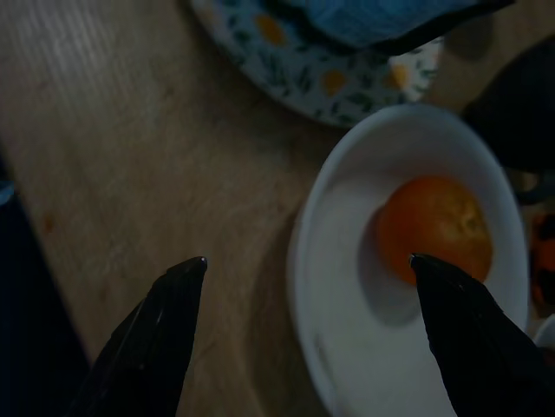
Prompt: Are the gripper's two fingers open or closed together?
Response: The gripper's fingers are open.

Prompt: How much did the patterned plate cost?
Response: The photo can't tell me that.

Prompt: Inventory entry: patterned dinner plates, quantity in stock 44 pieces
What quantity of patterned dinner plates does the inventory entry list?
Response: The entry lists 44 pieces.

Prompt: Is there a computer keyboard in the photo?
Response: No, there isn't one.

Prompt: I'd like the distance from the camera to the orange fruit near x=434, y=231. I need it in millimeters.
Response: 193mm

